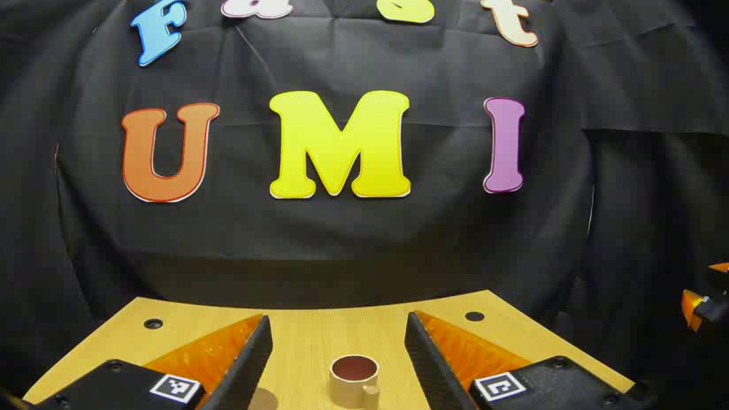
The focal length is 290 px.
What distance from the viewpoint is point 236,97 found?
627 mm

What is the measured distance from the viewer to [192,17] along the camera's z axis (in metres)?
0.57

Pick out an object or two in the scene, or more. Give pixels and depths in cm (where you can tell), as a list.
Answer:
- round brown coaster (261,403): 32.1 cm
- beige cup (354,381)

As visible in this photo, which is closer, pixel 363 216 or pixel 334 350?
pixel 334 350

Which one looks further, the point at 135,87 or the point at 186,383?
the point at 135,87

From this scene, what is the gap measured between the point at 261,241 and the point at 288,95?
421mm

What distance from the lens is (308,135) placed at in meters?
0.66

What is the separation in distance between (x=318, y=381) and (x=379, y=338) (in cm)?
19.2

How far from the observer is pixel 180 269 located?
60.9cm

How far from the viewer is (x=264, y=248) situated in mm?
646

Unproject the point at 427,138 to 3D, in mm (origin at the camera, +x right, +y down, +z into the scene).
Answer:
(164, -194, 697)

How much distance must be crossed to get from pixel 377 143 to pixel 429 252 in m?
0.34

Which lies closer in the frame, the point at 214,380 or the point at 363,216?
the point at 214,380

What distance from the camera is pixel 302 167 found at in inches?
25.85

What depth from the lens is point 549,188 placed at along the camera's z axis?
74.1 centimetres

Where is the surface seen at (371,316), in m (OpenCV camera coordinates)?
(0.020, 0.319, 0.662)

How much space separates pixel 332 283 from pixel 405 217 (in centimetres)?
26.0

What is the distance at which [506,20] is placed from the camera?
63.1cm
